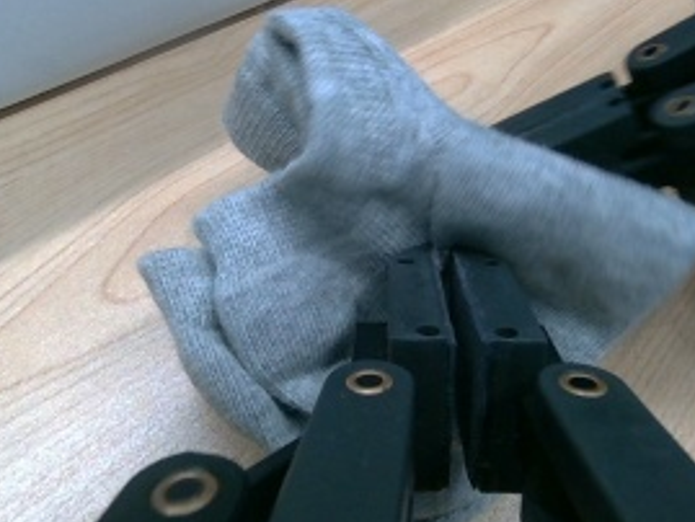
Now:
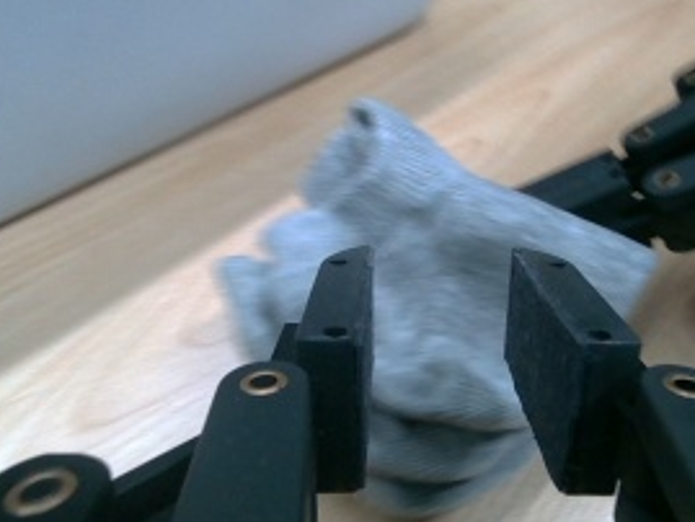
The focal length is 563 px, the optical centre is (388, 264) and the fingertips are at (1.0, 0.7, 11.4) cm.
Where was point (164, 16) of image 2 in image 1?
out of view
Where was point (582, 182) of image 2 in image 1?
[572, 112]
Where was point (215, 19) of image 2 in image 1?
out of view
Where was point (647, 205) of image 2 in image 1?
[656, 141]
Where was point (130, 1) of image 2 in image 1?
out of view
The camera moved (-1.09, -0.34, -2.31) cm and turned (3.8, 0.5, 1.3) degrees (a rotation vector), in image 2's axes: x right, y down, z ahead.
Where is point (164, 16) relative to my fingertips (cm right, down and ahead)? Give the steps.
Same point in image 1: out of view, so can't triangulate
Depth by eye: about 15.4 cm
Right of the camera = (x - centre x) * depth / focal length = (164 - 388) * 15.4 / 563 = -6.1 cm
Down from the camera = (y - centre y) * depth / focal length = (16 - 264) * 15.4 / 563 = -6.8 cm
Offset = (right, down, depth) - fingertips = (-6.1, -6.8, 15.4) - (1.0, 0.7, 11.4) = (-7.1, -7.5, 4.0) cm
Is that point where the fingertips would close? no
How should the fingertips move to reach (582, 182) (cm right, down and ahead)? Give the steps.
Same point in image 1: (572, 112)
Lens distortion: small
Corrected for the turn = (572, 112) rotated by (-3.8, -0.5, -1.3) degrees = (561, 148)
Disparity in y = 148 - 182 = -34 px
Pixels from centre = 148 - 264 = -116 px
Depth = (focal length * move down - pixels from centre * move ahead) / disparity = (563 * (-0.34) - (-116) * (-2.31)) / (-34) = (-191.42 - 267.96) / (-34) = -459.38 / (-34) = 13.5 cm
Right of the camera = (x - centre x) * depth / focal length = (582 - 388) * 13.5 / 563 = 4.7 cm
Down from the camera = (y - centre y) * depth / focal length = (182 - 264) * 13.5 / 563 = -2.0 cm
Offset = (right, down, depth) - fingertips = (4.7, -2.0, 13.5) - (1.0, 0.7, 11.4) = (3.7, -2.7, 2.1) cm
Is that point where the fingertips would close? no
